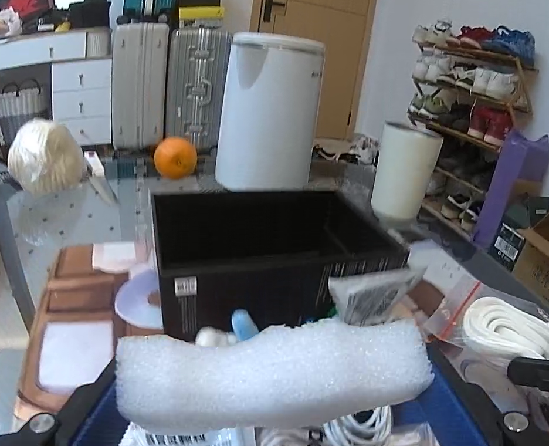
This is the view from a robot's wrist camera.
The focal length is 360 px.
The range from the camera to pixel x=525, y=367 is 6.3 in.
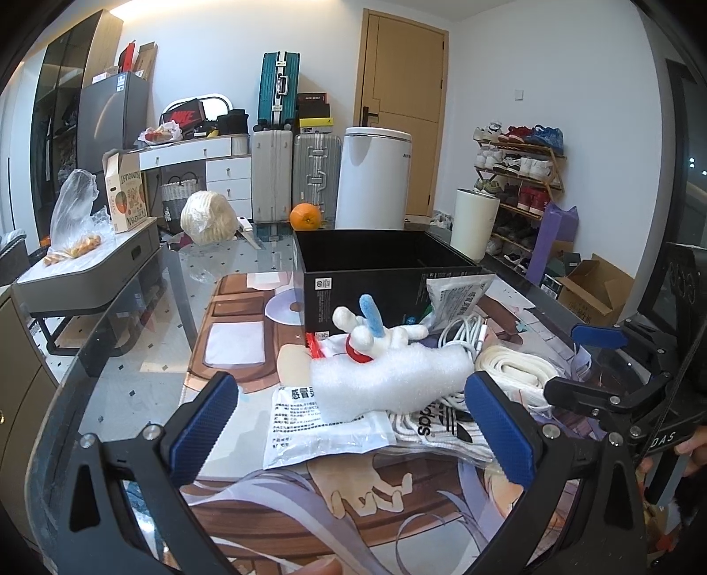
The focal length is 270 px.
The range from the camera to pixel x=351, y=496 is 4.9 in.
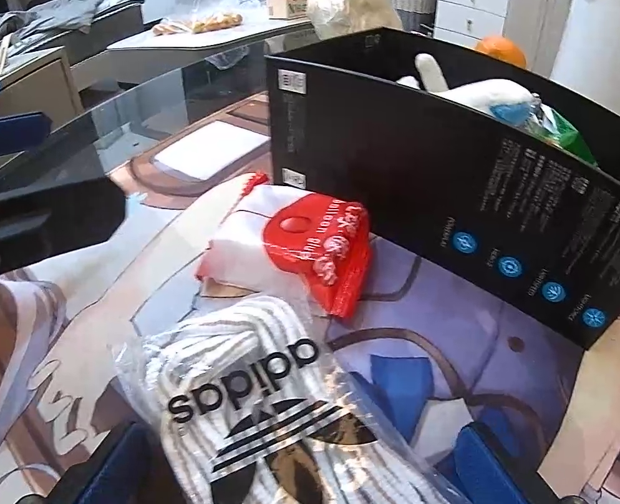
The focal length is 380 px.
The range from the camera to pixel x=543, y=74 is 56.2 in.
